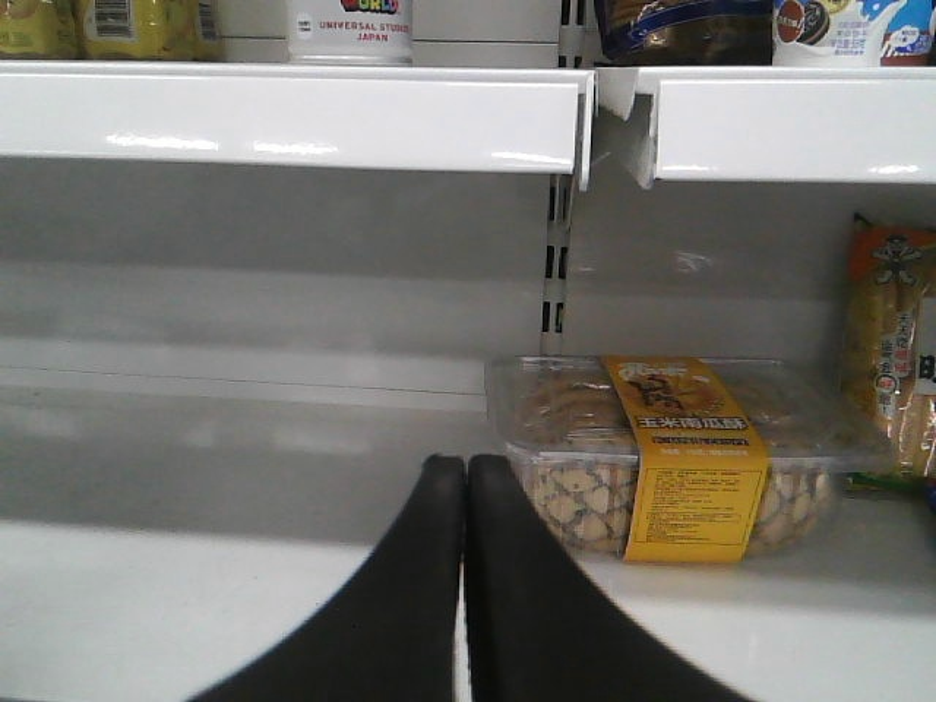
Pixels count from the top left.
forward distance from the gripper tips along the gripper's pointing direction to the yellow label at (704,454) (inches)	10.1
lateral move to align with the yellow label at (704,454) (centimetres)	13.8 to the right
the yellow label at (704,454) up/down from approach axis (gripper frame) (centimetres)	14.5 down
